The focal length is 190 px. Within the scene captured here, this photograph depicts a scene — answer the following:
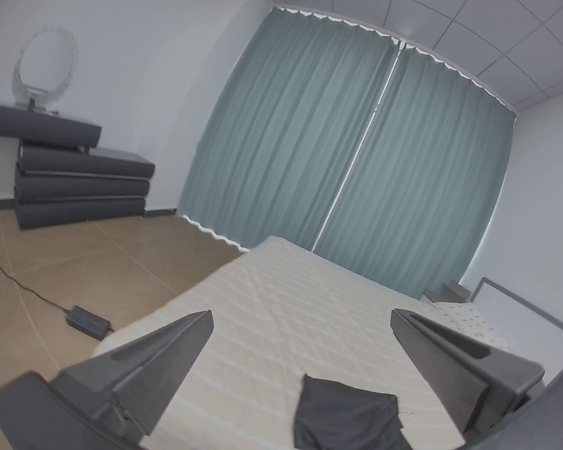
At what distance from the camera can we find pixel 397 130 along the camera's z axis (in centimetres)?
158.0

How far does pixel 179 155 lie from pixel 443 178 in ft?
9.03

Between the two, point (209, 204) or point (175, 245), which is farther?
point (209, 204)

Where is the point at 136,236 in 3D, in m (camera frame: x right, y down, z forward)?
(-1.232, 0.109, 1.454)

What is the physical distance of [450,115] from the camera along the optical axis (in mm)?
1407

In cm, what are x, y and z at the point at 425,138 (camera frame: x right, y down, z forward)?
(141.7, -86.4, 152.0)

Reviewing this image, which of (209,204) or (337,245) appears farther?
(209,204)

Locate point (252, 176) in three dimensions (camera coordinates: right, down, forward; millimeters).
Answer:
(-302, -506, 2002)

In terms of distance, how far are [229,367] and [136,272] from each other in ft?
3.52

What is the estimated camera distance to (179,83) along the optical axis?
153.6 centimetres

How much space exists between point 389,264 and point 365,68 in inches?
81.61

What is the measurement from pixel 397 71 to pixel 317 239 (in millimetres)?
1988

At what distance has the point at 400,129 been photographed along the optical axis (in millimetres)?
1570

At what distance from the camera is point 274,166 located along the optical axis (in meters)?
1.94

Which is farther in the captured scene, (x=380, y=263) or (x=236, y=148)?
(x=236, y=148)

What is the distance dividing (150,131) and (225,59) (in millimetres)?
1090

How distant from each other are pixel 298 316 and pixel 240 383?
1.260 feet

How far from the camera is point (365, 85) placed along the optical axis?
1.58m

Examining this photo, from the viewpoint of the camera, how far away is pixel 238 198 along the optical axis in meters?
2.07

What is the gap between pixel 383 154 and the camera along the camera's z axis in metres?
1.65

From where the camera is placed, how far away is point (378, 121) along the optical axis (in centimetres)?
161.0
